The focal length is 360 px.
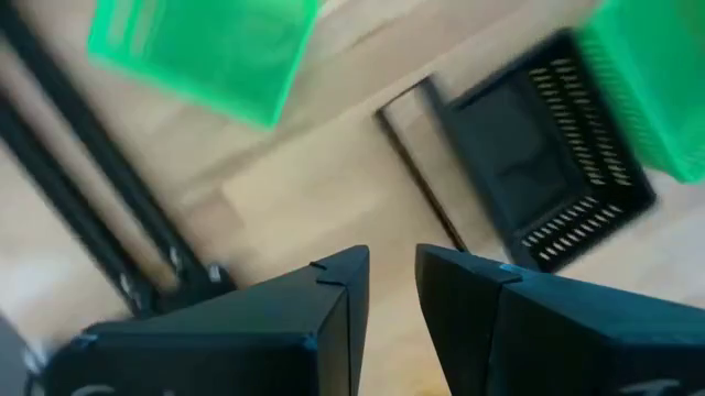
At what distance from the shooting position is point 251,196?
1.167 ft

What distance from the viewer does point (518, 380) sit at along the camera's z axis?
0.054 meters

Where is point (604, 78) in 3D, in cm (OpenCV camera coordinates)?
(19.5, -9.6, 27.6)

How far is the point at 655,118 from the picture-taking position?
0.274 m

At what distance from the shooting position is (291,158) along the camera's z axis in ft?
1.164

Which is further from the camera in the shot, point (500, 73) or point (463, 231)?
point (463, 231)

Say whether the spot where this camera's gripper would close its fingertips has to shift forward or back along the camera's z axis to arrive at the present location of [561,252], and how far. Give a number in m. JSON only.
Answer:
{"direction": "forward", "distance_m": 0.186}

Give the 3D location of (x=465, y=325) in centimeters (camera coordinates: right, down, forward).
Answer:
(2.2, 2.5, 7.2)

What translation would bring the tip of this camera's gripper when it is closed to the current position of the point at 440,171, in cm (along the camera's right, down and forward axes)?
(7.3, -4.9, 24.2)

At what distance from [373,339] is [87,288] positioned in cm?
29.6

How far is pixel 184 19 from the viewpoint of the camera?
12.34 inches

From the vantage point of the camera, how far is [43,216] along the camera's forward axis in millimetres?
321

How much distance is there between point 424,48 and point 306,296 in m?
0.349

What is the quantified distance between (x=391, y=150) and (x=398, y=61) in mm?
88

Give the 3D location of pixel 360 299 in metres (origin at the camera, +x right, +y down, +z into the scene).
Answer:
(0.001, 0.024, 0.085)

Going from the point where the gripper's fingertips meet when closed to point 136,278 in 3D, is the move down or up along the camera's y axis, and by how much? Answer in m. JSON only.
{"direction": "down", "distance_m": 0.055}

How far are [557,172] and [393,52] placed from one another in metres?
0.197

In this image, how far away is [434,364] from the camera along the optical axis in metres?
0.428

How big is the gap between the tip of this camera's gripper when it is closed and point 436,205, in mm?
274

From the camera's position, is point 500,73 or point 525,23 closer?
point 500,73

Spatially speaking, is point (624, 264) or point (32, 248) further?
point (624, 264)

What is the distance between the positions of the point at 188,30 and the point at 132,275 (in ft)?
0.764

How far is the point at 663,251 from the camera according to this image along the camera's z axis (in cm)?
44.3

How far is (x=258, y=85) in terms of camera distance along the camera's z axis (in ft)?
1.085

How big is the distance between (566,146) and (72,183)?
45.5 centimetres
